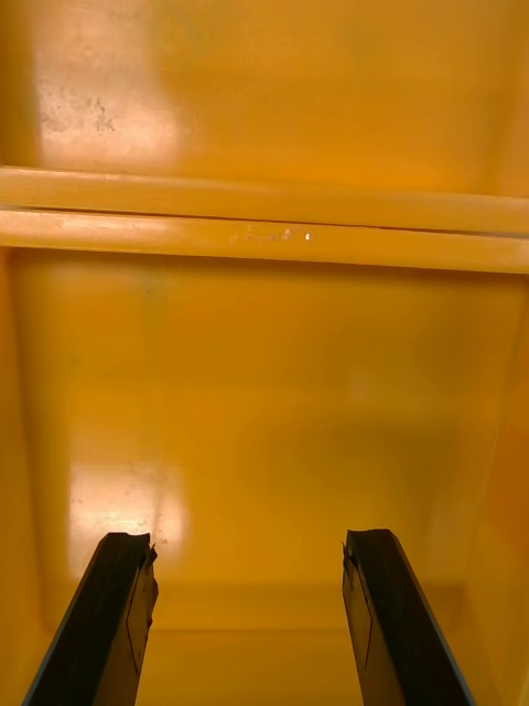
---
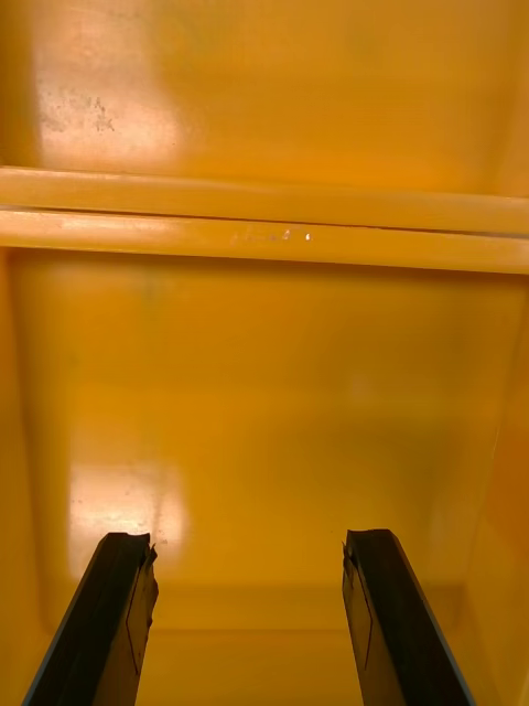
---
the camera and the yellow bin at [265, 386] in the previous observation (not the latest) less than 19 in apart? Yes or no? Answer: yes
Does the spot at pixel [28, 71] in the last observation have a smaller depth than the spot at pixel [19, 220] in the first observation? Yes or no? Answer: no
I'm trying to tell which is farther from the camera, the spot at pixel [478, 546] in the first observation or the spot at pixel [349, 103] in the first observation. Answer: the spot at pixel [478, 546] in the first observation
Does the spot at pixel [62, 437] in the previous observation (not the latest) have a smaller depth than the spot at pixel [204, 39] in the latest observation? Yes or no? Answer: no
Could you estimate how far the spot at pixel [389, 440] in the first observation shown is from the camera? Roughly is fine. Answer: 11 in
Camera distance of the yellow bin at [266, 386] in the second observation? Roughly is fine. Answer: 10 in
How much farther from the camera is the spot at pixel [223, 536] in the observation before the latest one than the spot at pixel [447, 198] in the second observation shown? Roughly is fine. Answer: 4 in
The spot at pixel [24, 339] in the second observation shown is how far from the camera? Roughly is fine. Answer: 10 in
